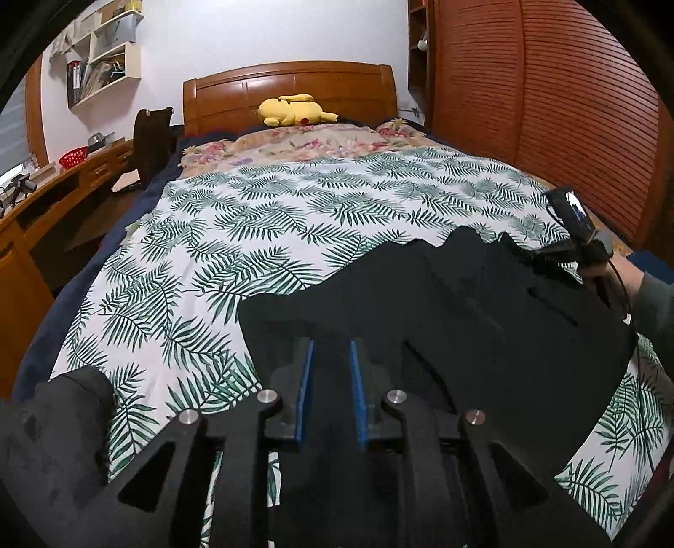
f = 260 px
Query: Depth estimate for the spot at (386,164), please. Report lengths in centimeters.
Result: roughly 76.1 cm
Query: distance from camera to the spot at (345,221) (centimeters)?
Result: roughly 48.6 cm
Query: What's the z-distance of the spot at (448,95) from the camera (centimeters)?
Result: roughly 114.2 cm
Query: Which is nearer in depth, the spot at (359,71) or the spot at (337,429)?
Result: the spot at (337,429)
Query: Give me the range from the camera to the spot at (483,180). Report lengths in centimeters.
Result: roughly 65.3 cm
